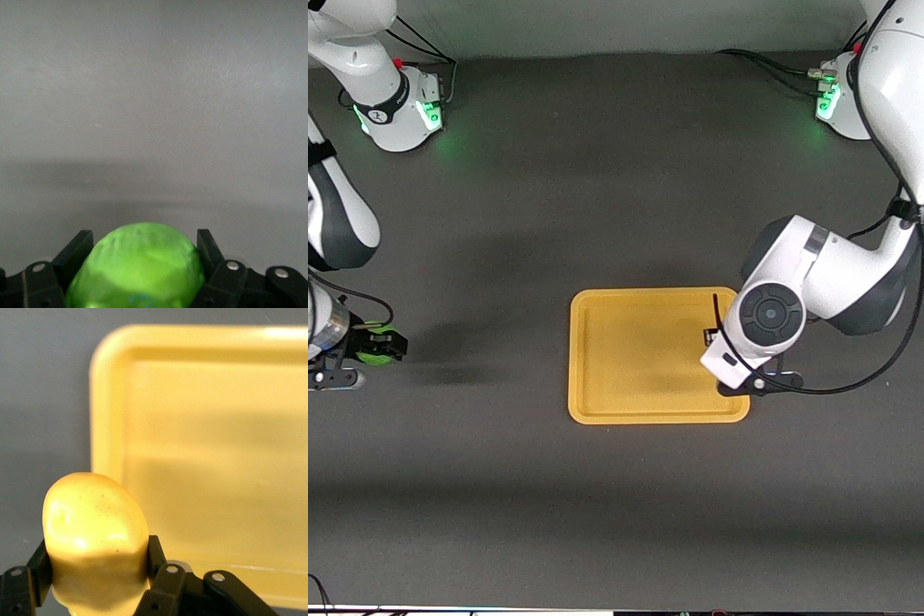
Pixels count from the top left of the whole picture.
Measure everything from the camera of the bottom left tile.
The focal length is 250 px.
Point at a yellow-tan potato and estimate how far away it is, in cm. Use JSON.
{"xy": [95, 539], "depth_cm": 12.7}
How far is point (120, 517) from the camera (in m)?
0.133
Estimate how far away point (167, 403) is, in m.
0.227
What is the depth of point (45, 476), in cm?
27.1
